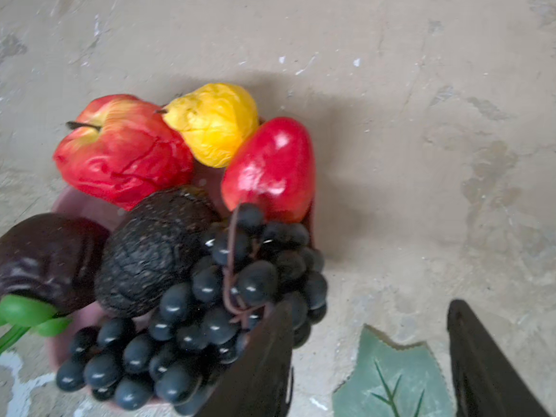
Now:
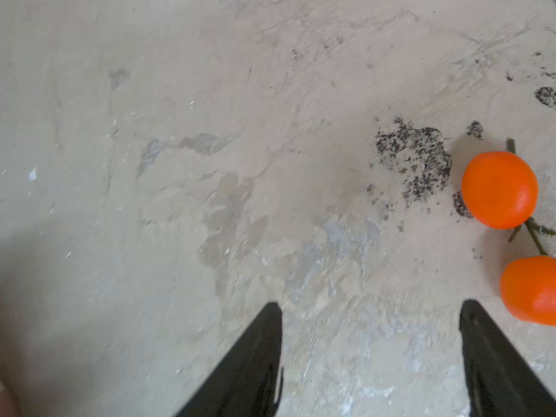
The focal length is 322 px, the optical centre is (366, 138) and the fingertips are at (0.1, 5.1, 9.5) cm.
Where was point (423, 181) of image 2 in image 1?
out of view
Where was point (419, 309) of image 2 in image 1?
out of view
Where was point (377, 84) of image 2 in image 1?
out of view
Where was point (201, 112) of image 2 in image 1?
[491, 85]
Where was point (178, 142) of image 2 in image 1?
[467, 97]
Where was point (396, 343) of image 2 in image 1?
out of view
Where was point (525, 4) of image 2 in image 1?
out of view
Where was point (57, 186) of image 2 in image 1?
[371, 80]
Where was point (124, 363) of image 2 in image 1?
[385, 228]
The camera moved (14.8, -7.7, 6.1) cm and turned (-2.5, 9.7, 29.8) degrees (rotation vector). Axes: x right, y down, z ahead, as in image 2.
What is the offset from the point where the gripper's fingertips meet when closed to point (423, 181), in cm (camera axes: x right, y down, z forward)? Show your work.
In image 1: out of view, so can't triangulate
Depth by eye: about 21.8 cm
Right of the camera: about 3.8 cm
Down from the camera: about 2.7 cm
From the fingertips = (right, down, depth) - fingertips = (3.8, 2.7, 21.8) - (0.1, 5.1, 9.5) = (3.7, -2.4, 12.3) cm
If I closed now, would that point be between the fingertips? no
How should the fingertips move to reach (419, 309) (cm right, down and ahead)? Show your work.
In image 1: out of view, so can't triangulate
Depth by eye: about 19.5 cm
Right of the camera: about 3.2 cm
Down from the camera: about 9.7 cm
From the fingertips = (right, down, depth) - fingertips = (3.2, 9.7, 19.5) - (0.1, 5.1, 9.5) = (3.1, 4.6, 10.0) cm
If I closed now, would that point be between the fingertips? no
